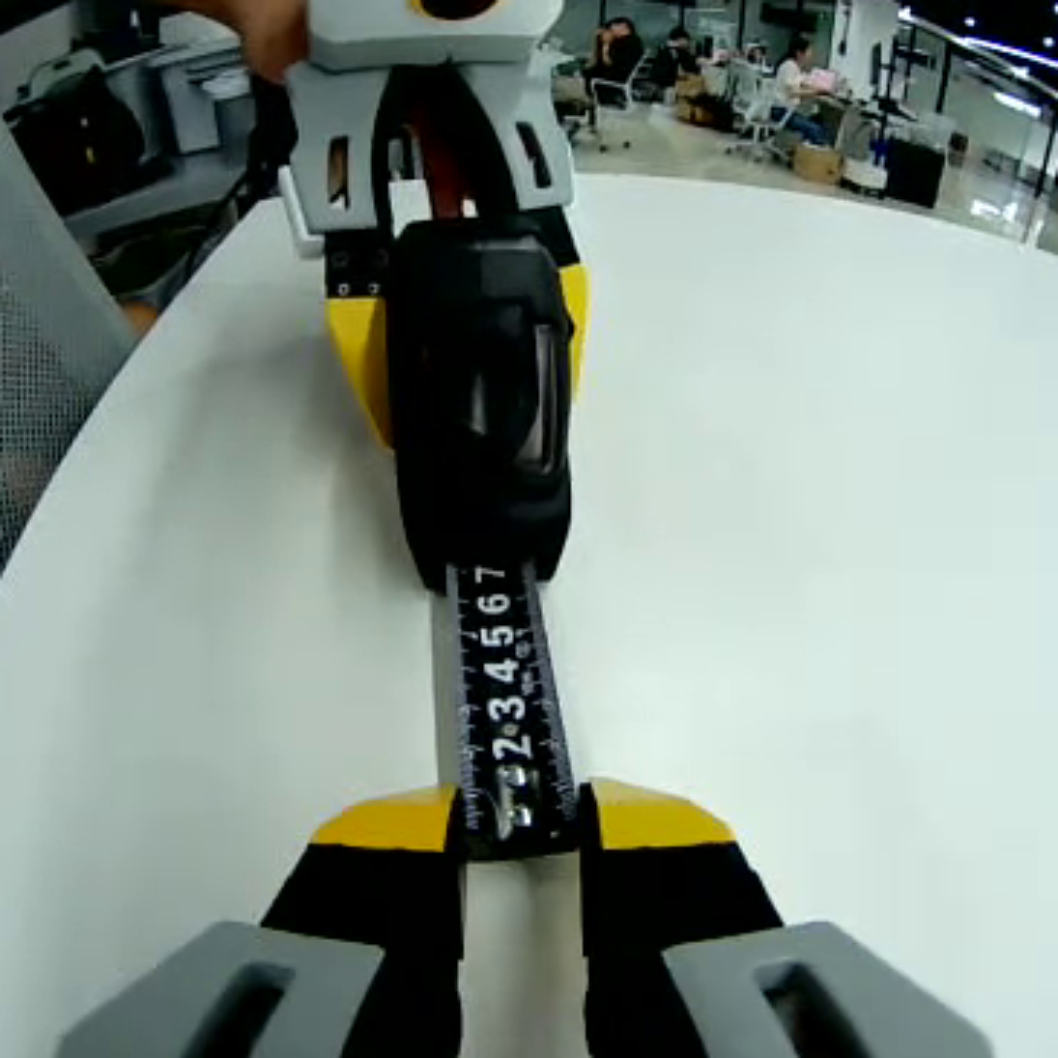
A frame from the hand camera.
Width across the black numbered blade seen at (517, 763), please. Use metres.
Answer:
About 0.021 metres, judging by the image.
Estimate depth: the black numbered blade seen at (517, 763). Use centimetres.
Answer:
Depth: 11.9 centimetres.
